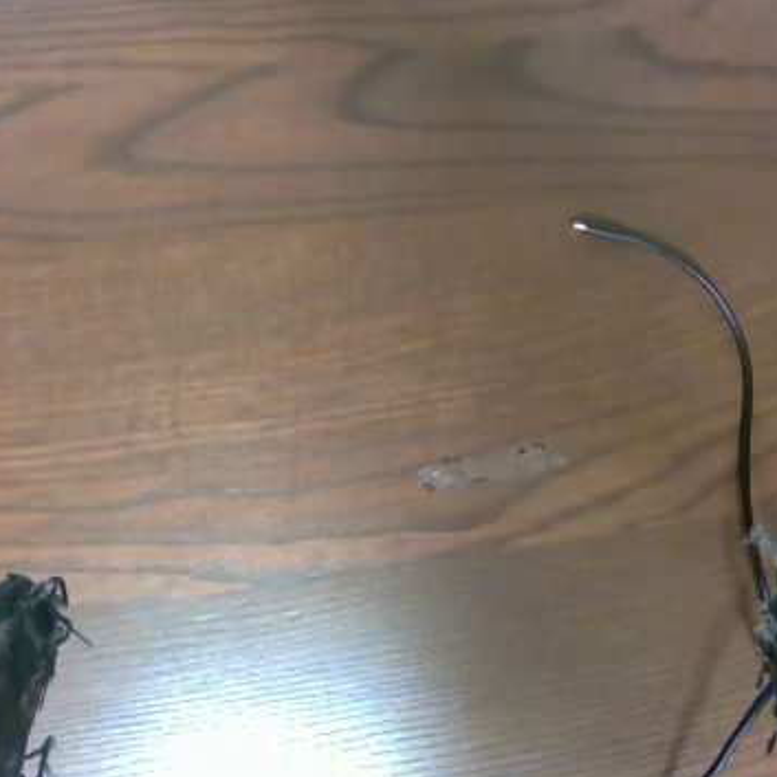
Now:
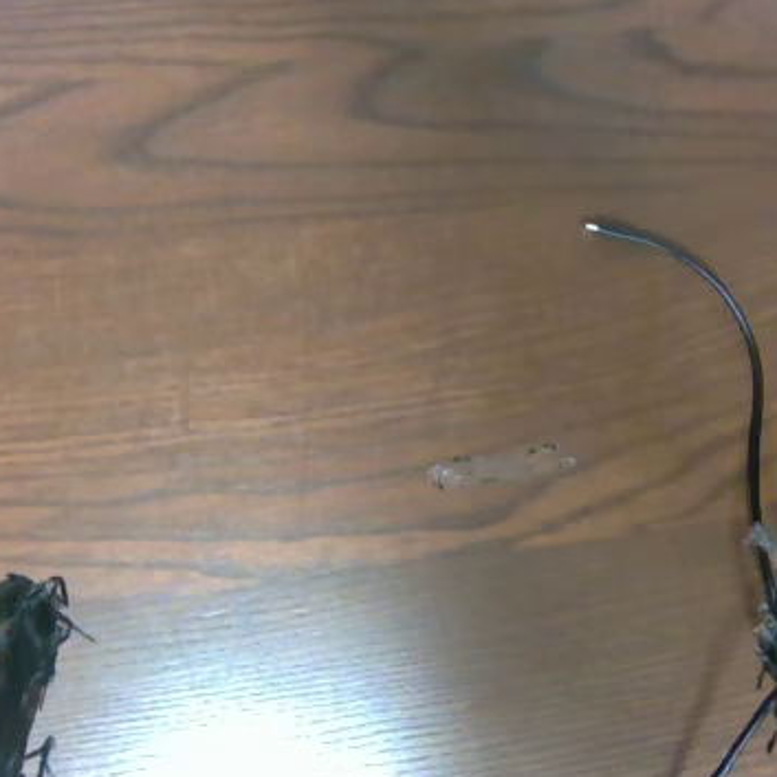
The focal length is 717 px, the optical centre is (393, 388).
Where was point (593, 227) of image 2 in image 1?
[581, 227]
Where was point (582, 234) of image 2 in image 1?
[570, 233]
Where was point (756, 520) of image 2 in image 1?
[749, 518]
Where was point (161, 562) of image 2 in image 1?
[152, 567]
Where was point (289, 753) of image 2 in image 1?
[282, 757]
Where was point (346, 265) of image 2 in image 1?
[334, 267]
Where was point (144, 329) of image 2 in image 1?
[132, 333]
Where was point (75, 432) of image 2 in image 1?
[65, 437]
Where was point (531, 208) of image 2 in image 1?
[519, 207]
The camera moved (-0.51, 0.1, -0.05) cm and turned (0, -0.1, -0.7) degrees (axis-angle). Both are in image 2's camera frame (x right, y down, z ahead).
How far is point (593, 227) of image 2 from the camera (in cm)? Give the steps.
In image 1: (581, 227)
Lens distortion: small
With the camera's turn undone = (581, 227) rotated by (0, 0.1, 0.7) degrees = (584, 229)
Shift in x = 584 - 593 = -9 px, too small to triangulate
Depth by eye ~ 40.7 cm
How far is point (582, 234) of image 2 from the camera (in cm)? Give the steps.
In image 1: (570, 233)
Lens distortion: small
With the camera's turn undone = (570, 233) rotated by (0, 0.1, 0.7) degrees = (573, 235)
Shift in x = 573 - 582 = -9 px, too small to triangulate
Depth by eye ~ 40.8 cm
